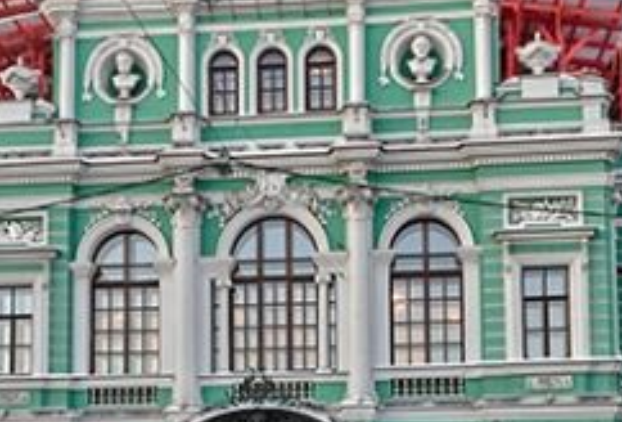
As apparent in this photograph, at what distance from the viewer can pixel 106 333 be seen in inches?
1568

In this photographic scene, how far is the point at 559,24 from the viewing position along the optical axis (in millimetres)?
43343

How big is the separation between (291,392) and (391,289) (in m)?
3.15

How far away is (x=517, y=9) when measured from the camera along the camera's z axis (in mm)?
42975

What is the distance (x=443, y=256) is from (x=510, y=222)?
173 centimetres

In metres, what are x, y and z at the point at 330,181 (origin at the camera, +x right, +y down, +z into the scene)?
(0.43, -0.65, 39.32)

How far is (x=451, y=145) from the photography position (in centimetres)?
3901

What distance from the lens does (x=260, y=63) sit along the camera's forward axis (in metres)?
40.6

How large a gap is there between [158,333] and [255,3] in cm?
775

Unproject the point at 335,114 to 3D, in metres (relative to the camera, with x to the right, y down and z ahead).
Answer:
(0.55, -2.15, 39.83)

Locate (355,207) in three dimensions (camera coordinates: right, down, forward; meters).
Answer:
(0.98, -0.08, 38.88)

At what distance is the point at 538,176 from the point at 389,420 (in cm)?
618

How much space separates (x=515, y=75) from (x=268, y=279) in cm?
790

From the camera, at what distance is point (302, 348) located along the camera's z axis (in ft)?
129

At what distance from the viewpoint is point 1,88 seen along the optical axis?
46214 millimetres

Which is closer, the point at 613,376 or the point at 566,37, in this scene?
the point at 613,376

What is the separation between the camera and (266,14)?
40550mm

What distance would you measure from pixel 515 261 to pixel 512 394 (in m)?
2.86

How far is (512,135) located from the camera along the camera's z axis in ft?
127
